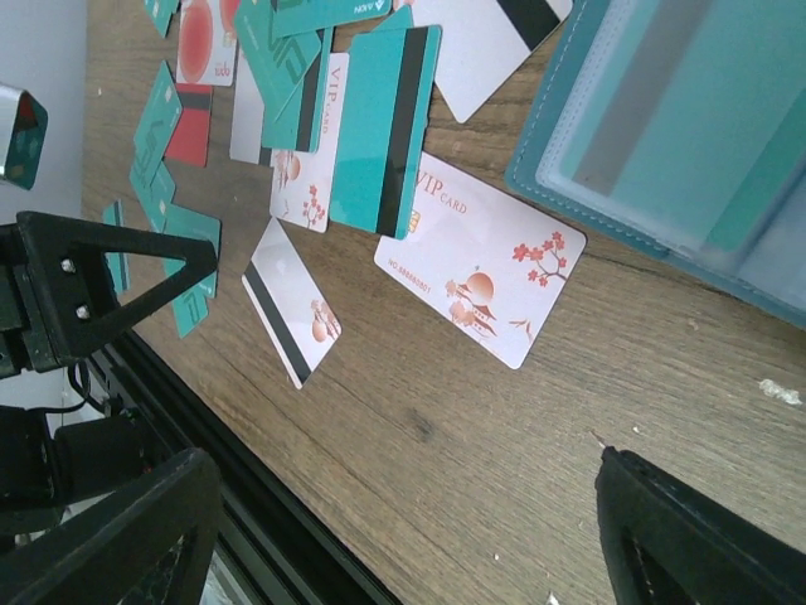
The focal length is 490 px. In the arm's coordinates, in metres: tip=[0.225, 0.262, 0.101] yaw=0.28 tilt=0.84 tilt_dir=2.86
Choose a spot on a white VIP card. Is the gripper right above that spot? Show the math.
White VIP card: at (491, 261)
Going straight down, the gripper lands at: (596, 402)
Gap right in the image ≈ -0.038 m
Gap up in the image ≈ 0.047 m
Image right, in the arm's axes = (cos(yaw), sin(yaw)) = (cos(0.28), sin(0.28)) = (0.961, 0.276)
Image up, in the arm's axes = (-sin(yaw), cos(yaw)) = (-0.276, 0.961)
Move = gap right × image right + gap up × image up = -0.038 × (0.961, 0.276) + 0.047 × (-0.276, 0.961) = (-0.049, 0.035) m
New position = tip + move = (0.225, 0.262) + (-0.049, 0.035) = (0.176, 0.297) m
Distance to move = √((-0.049)² + 0.035²) = 0.060 m
Lined up (within 0.02 m)? 0.060 ≥ 0.02, so no
